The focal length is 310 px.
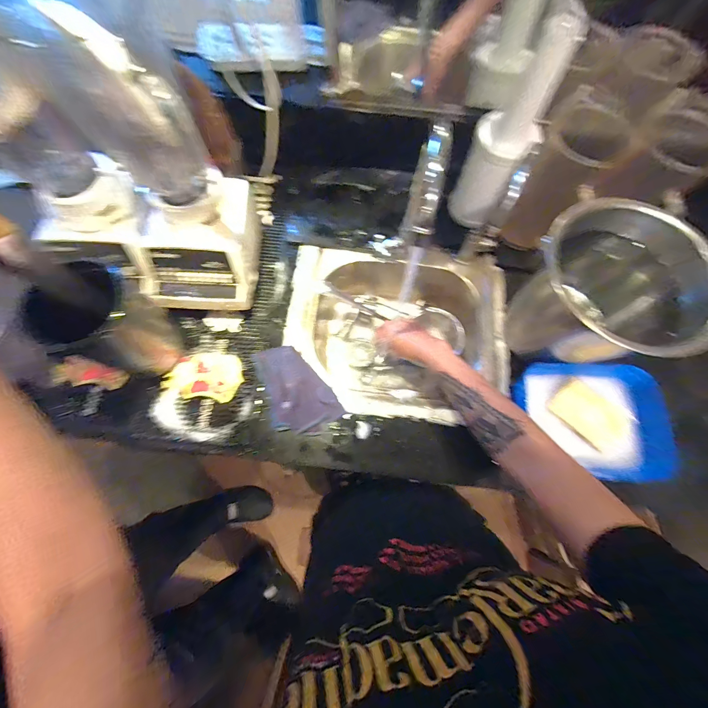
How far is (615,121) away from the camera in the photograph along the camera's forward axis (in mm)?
494

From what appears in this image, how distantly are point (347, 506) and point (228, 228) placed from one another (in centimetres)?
47.3

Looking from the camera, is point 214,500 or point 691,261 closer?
point 691,261

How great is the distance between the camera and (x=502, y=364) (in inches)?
21.96

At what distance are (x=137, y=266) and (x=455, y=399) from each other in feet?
1.811

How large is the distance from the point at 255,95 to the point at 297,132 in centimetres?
13.1

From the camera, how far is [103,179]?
0.460 m

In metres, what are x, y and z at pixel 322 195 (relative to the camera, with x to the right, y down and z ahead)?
(-0.067, -0.342, 0.660)

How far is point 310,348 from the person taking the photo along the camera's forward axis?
1.860 feet

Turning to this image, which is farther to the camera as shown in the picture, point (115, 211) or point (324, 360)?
point (324, 360)

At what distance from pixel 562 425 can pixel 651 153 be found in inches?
16.79

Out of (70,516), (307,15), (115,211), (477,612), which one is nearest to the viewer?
(477,612)

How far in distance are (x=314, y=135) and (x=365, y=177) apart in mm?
151

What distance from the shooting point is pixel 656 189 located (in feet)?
1.553

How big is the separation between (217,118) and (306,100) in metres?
0.170

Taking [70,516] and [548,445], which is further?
[548,445]

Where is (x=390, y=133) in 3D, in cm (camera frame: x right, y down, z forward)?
(8.0, -49.2, 68.3)

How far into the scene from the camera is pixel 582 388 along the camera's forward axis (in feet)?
1.630

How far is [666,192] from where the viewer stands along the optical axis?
470mm

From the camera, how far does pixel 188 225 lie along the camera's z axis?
1.601 ft

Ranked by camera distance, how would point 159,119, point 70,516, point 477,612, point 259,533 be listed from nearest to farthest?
point 477,612
point 70,516
point 159,119
point 259,533

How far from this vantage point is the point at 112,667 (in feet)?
0.708

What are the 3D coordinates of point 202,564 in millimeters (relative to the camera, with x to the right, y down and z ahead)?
(-594, 824, 1198)
